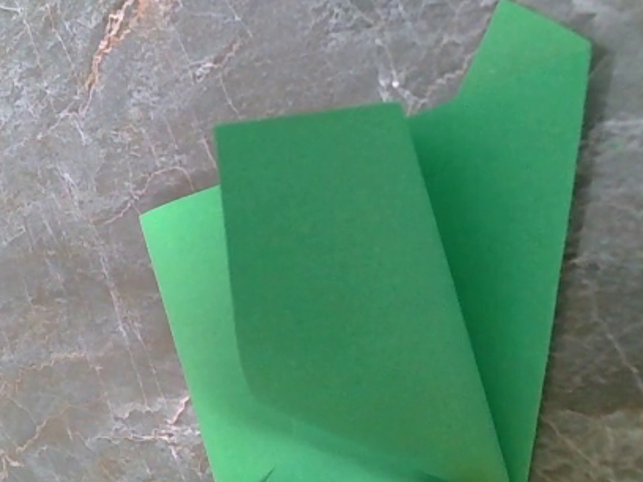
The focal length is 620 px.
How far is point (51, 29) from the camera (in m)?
0.127
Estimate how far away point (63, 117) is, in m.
0.131
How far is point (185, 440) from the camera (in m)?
0.127
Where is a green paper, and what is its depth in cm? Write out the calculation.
Location: (345, 301)
Endpoints: (288, 116), (386, 460)
Size in pixels = sqrt((386 - 288)**2 + (460 - 116)**2) = 358 px
Real size ~ 5.1 cm
Depth = focal length * real size / size in pixels = 620 * 5.1 / 358 = 8.8 cm
